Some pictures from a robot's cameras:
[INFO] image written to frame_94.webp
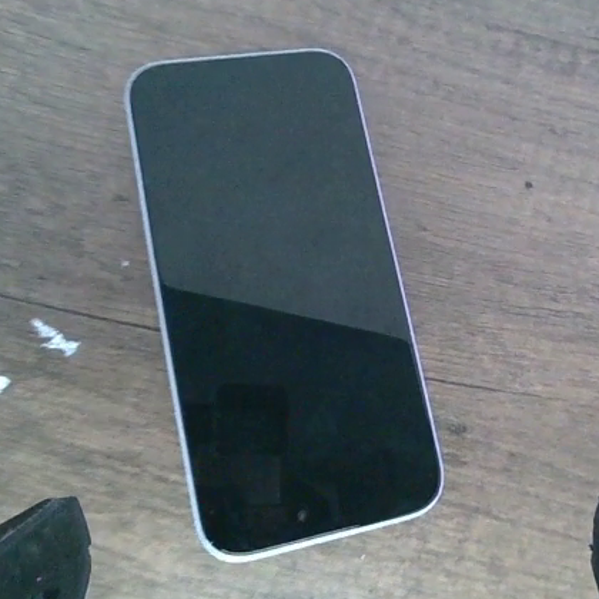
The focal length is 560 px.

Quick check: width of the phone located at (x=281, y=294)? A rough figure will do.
70 mm
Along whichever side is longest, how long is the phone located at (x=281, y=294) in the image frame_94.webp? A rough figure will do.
146 mm
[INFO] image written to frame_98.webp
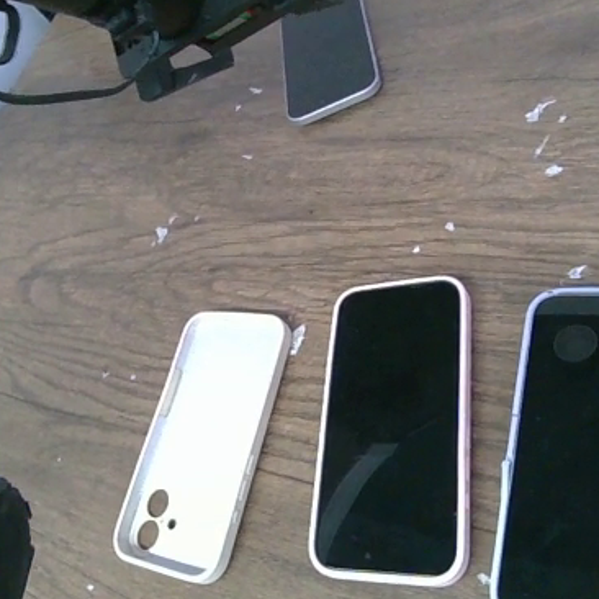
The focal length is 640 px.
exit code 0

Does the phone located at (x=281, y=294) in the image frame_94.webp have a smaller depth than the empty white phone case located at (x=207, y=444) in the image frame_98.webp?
Yep
